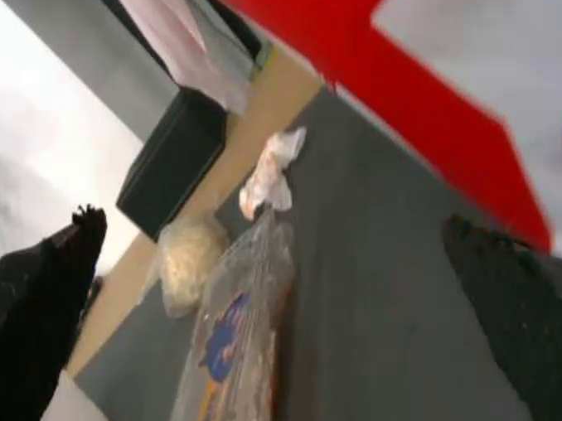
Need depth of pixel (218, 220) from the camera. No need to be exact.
50 centimeters
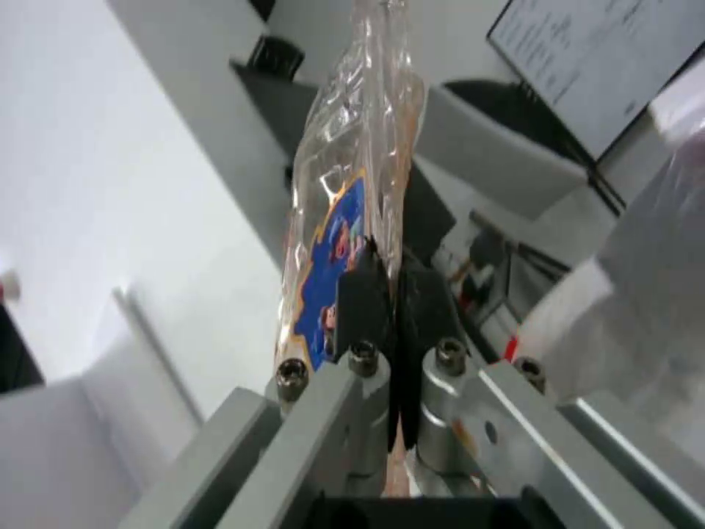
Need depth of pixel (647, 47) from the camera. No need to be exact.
220 centimeters
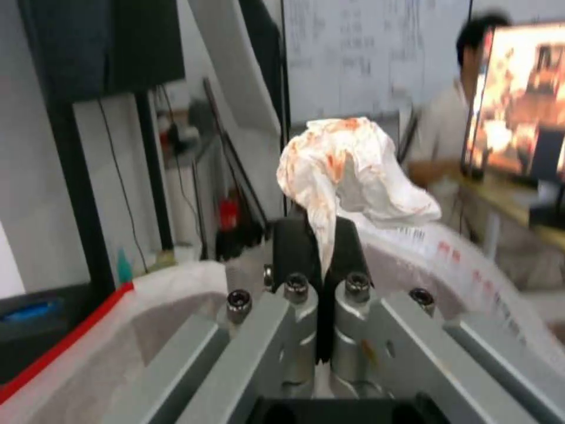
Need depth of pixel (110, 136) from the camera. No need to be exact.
103 centimeters
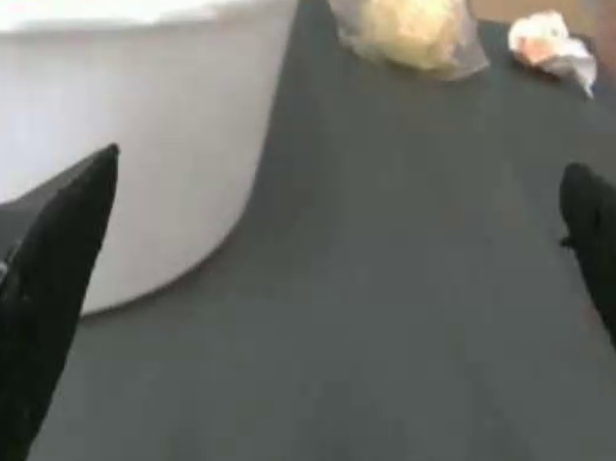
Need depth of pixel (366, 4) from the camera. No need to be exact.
40 centimeters
